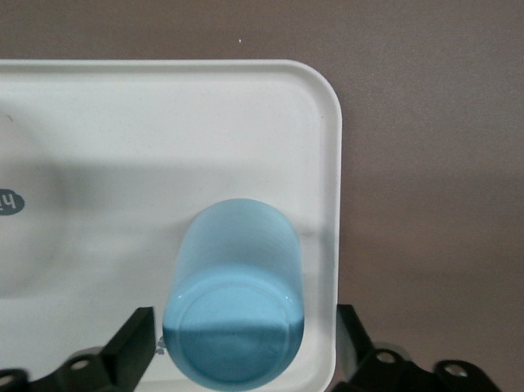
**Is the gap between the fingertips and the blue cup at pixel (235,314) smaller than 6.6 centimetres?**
Yes

